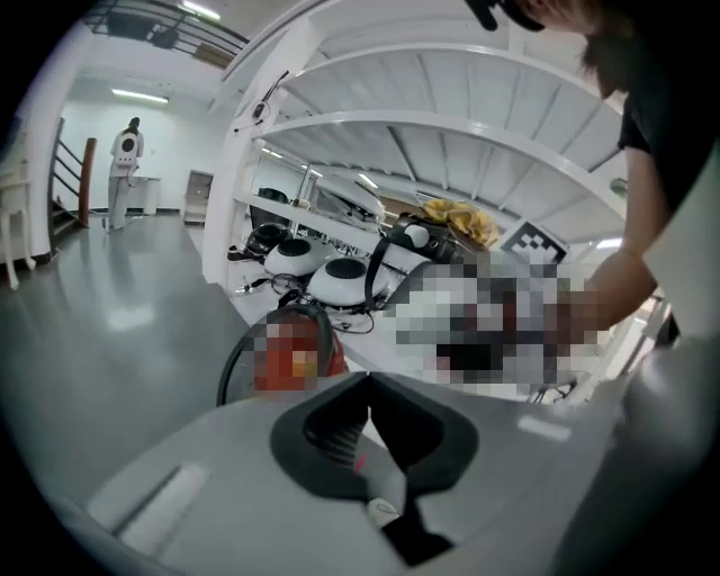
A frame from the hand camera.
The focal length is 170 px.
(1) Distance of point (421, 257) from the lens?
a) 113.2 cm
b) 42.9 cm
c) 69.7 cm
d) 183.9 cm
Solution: b
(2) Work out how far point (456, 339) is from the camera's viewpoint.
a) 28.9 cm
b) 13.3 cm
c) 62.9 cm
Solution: b
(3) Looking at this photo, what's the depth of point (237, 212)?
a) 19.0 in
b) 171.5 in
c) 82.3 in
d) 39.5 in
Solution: d
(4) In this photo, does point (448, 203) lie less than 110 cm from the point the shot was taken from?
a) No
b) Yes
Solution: b
